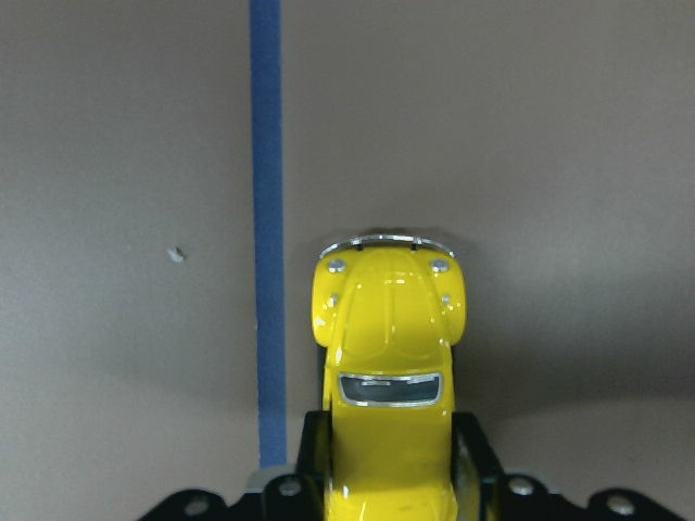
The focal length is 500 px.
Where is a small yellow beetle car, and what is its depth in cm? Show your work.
Pixel: (389, 292)
Endpoints: (324, 377), (452, 377)
Size in pixels = 452 - 324 = 128 px
True size ~ 3.7 cm
Distance from the camera = focal length * true size / size in pixels = 500 * 3.7 / 128 = 14.5 cm
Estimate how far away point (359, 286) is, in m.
0.148
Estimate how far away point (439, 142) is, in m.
0.166
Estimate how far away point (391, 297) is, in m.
0.147
